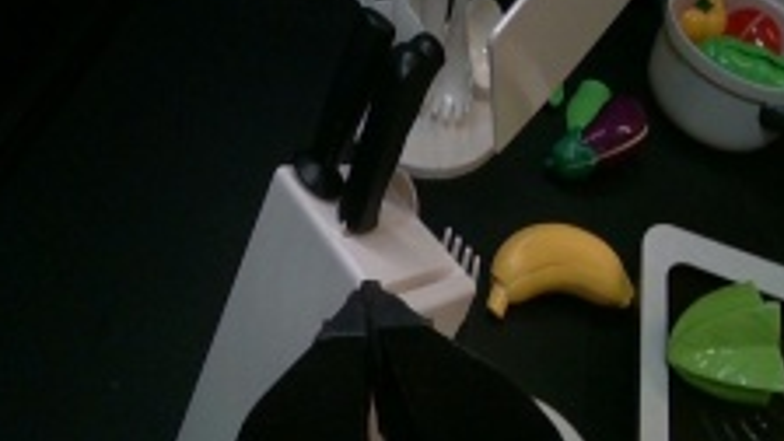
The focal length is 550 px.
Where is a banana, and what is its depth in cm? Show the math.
Location: (537, 260)
Opposite edges: (492, 273), (617, 262)
Size in pixels = sqrt((617 - 492)^2 + (273 - 262)^2) = 125 px
Physical size ≈ 7.6 cm
Depth = focal length * physical size / size in pixels = 550 * 7.6 / 125 = 33.4 cm
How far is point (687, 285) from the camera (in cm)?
32.5
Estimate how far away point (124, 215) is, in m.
0.361
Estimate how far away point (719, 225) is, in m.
0.388
